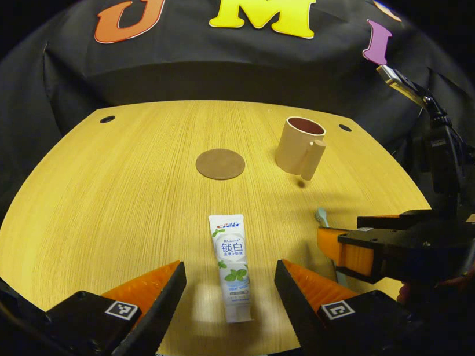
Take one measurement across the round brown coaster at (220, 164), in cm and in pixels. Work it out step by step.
Actual size ≈ 9.0 cm
Opposite edges: (195, 164), (245, 164)
Apparent size = 245 − 195 = 50 px
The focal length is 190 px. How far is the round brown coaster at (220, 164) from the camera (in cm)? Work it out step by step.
Depth = focal length × actual size ÷ apparent size = 190 × 9.0 ÷ 50 = 34.2 cm
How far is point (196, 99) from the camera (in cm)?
56.1
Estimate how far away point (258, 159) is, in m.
0.35
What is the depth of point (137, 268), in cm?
18.7
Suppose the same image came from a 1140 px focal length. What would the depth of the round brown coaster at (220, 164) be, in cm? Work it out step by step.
Depth = focal length × actual size ÷ apparent size = 1140 × 9.0 ÷ 50 = 205.2 cm
